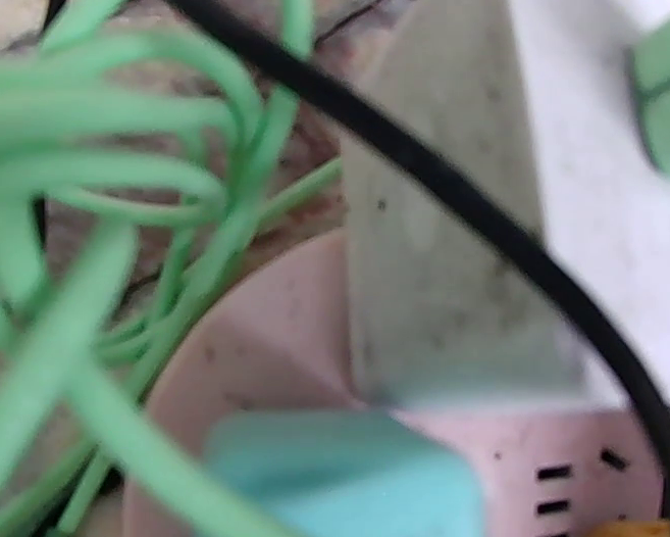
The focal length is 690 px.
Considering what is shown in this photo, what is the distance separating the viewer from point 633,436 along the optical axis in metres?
0.117

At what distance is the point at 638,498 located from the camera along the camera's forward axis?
117mm

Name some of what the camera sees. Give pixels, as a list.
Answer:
- white plug (575, 155)

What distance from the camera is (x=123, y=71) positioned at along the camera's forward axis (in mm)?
129

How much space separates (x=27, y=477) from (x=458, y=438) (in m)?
0.078

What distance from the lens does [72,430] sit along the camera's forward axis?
0.117m

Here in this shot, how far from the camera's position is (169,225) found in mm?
122

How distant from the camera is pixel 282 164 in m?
0.136

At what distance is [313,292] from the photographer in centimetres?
10.5

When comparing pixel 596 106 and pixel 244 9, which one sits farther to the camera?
pixel 244 9

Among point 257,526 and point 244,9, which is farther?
point 244,9

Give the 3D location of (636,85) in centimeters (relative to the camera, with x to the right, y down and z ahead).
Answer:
(3.1, -1.9, 6.3)

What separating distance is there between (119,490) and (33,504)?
17 millimetres

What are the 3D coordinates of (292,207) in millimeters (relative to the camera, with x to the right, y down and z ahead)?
(-8, -12, 135)

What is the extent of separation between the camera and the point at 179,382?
0.328 ft

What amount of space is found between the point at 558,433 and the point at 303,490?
0.237 ft

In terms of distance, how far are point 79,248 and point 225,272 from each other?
3.0 cm
